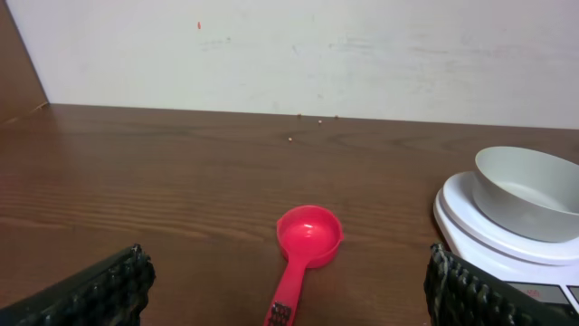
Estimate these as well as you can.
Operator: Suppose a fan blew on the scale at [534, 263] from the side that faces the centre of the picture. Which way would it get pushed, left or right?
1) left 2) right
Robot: 2)
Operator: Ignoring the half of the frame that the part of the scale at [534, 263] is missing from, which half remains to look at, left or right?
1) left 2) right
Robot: 2)
